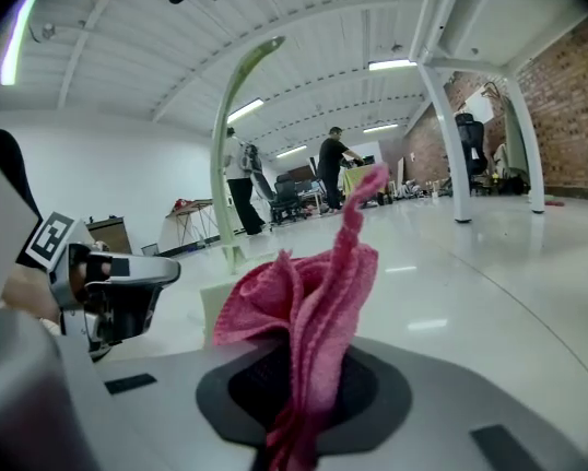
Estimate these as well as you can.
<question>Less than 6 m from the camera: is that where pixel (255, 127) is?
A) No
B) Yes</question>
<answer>B</answer>
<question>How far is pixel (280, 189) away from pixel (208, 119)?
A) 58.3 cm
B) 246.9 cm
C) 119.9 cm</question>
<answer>B</answer>
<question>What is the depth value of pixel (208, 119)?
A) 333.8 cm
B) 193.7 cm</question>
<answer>A</answer>
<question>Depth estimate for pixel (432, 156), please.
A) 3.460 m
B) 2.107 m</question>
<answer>A</answer>
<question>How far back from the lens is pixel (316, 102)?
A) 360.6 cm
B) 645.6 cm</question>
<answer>A</answer>
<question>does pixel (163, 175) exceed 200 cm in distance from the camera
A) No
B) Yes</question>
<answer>B</answer>
